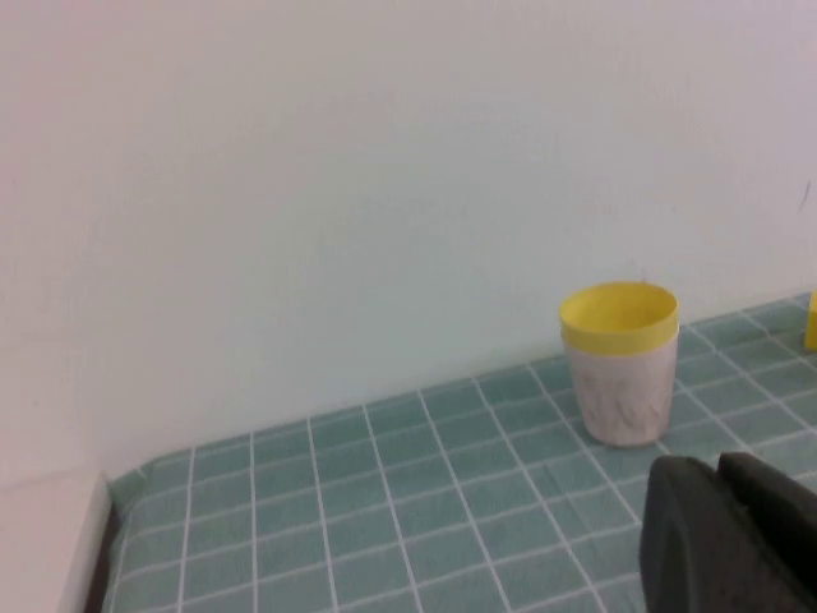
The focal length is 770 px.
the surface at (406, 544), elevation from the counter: 0.0 centimeters
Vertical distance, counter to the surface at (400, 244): 14.1 centimeters
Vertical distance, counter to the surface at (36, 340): 13.0 centimeters
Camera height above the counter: 36.3 centimeters
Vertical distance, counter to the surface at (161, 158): 24.9 centimeters
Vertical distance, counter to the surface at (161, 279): 15.7 centimeters
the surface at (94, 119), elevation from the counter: 28.4 centimeters
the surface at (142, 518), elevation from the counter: 0.0 centimeters
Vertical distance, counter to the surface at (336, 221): 17.2 centimeters
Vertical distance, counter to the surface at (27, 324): 14.5 centimeters
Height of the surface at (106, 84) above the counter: 30.5 centimeters
